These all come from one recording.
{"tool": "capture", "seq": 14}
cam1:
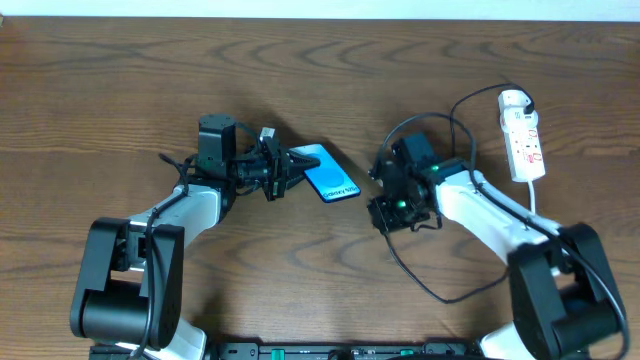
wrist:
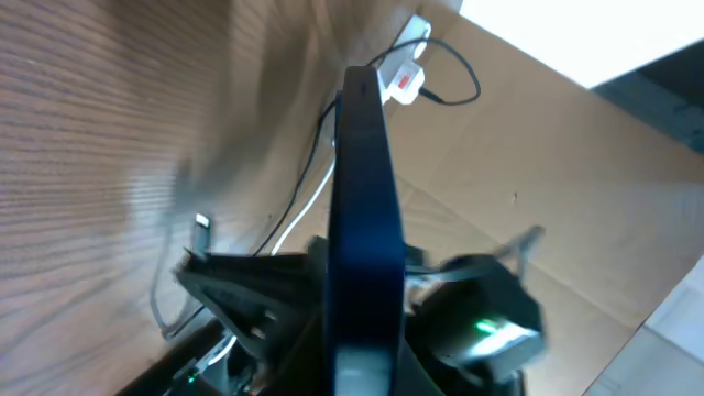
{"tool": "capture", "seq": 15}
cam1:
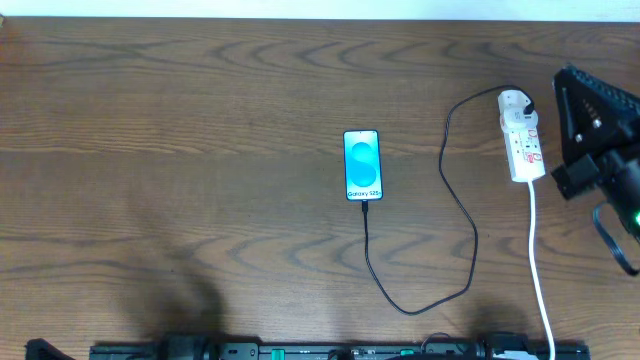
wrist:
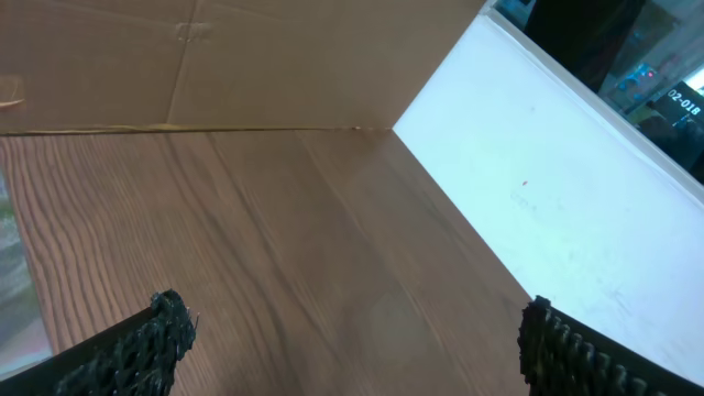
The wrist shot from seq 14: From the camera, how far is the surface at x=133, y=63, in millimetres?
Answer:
132 mm
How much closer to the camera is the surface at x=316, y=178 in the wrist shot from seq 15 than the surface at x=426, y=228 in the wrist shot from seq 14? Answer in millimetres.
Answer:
253 mm
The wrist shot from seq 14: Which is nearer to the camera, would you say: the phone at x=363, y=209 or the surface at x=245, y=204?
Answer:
the phone at x=363, y=209
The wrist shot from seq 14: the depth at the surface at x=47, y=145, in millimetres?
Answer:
123 mm
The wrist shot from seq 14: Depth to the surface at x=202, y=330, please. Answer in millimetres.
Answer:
498 mm
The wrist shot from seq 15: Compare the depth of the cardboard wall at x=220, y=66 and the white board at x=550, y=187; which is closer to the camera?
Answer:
the cardboard wall
